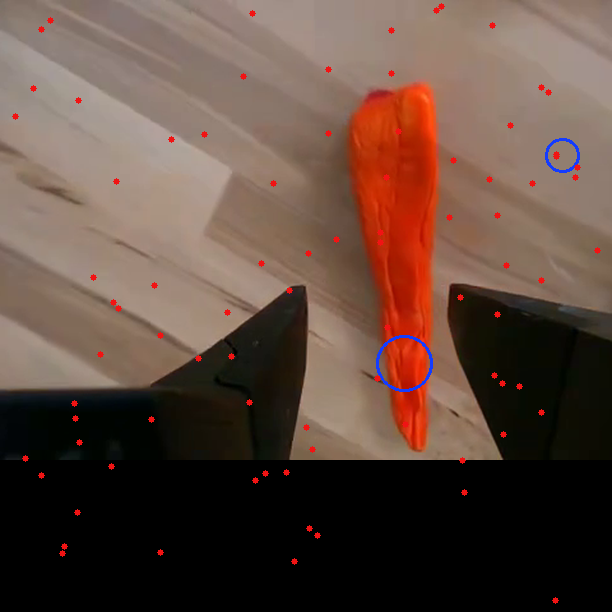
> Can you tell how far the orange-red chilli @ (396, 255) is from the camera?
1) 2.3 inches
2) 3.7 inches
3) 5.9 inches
3)
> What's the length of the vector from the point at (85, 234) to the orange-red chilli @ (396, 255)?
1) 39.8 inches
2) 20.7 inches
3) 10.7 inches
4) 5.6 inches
4)
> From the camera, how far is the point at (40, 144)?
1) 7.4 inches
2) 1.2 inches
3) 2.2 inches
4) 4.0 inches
1)
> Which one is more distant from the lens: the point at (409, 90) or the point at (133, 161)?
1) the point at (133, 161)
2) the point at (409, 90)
1)
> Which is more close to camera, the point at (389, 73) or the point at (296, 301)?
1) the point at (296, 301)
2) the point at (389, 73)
1)
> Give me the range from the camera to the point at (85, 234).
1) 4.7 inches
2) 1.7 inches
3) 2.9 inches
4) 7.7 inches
4)
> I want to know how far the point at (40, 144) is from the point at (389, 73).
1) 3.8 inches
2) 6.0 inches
2)
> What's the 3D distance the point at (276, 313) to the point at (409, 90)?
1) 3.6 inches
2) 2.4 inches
1)
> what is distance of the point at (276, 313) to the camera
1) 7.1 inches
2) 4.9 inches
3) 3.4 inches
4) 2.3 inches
3)
